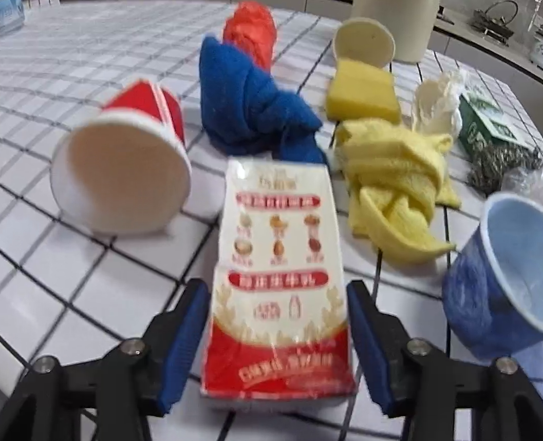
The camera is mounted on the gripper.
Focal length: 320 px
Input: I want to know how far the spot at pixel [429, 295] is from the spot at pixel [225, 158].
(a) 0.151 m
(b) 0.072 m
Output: a
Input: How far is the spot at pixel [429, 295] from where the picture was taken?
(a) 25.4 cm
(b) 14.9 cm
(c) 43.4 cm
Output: b
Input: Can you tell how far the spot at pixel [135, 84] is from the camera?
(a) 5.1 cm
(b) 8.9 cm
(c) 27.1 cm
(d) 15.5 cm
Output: d
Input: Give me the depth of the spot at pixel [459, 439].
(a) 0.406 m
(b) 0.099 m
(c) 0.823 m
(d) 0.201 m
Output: b
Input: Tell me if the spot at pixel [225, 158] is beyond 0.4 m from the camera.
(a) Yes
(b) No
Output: b
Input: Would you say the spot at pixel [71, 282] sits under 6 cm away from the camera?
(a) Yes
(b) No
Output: b
